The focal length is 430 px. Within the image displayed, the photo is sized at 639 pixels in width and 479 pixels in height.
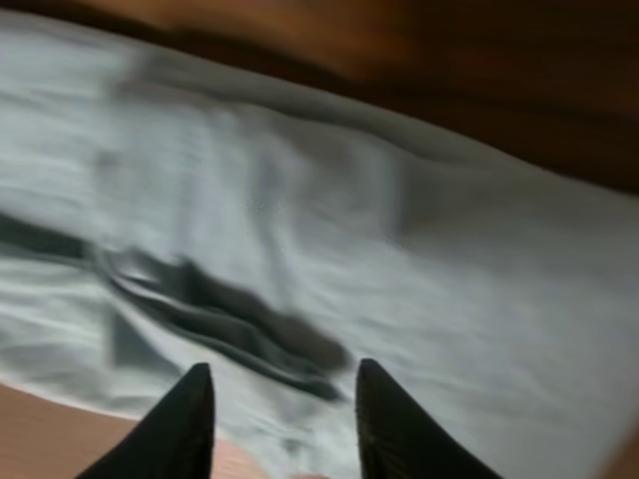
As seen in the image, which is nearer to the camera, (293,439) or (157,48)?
(157,48)

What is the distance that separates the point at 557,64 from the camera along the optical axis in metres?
0.129

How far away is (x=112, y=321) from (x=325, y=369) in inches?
3.30

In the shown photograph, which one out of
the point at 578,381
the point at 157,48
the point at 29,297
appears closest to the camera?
the point at 157,48

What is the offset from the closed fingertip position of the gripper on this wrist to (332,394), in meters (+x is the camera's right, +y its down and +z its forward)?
(0.013, 0.028, 0.081)

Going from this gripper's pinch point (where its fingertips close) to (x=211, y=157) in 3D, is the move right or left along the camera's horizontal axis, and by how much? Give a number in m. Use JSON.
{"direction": "left", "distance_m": 0.026}

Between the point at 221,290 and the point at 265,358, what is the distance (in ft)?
0.107

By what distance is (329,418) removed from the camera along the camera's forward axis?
18.1 cm

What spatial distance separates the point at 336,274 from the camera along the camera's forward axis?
0.151m

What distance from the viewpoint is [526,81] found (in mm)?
131

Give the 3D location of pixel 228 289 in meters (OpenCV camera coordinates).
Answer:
(-0.033, 0.018, 0.154)

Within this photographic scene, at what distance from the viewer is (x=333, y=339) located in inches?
6.49

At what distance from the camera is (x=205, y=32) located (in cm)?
12.6

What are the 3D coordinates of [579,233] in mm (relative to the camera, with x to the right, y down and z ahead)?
(84, -2, 148)

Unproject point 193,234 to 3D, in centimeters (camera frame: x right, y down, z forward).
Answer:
(-4.3, -0.2, 14.5)

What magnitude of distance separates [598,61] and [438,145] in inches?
1.90

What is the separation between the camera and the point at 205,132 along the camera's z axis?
13.0 centimetres

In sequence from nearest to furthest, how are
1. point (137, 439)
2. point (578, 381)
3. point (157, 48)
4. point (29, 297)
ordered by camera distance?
point (137, 439) < point (157, 48) < point (29, 297) < point (578, 381)

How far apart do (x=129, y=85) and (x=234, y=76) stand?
0.105 feet

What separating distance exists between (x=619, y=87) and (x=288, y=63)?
9.6cm

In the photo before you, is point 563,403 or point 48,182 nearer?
point 48,182

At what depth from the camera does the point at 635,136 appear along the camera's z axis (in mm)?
136

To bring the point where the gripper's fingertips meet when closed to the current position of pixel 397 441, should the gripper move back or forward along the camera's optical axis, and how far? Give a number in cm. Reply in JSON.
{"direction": "back", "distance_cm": 2.9}

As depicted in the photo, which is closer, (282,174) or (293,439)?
(282,174)

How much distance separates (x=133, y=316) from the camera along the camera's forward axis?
0.507 feet

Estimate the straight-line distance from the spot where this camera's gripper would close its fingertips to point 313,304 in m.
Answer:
0.064
